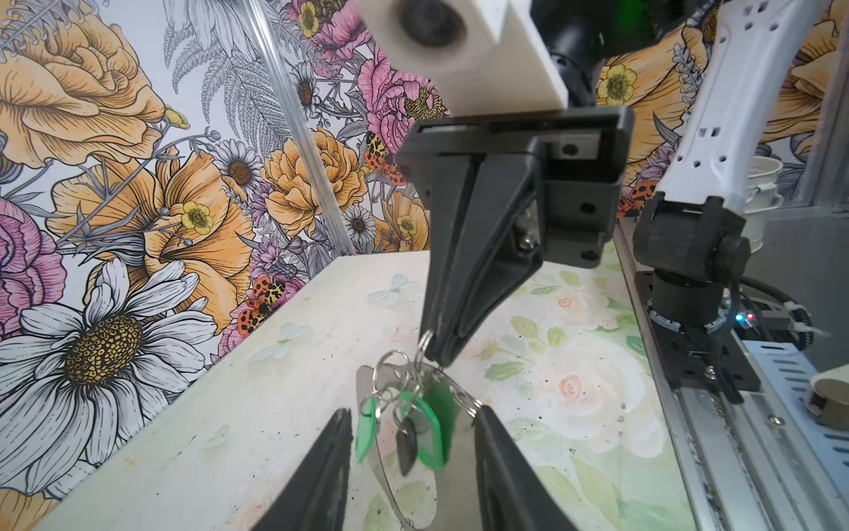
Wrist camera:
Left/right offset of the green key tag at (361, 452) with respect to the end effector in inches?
1 inch to the left
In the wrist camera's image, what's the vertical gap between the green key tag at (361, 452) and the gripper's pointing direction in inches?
2 inches down
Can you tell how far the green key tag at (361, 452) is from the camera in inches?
5 inches
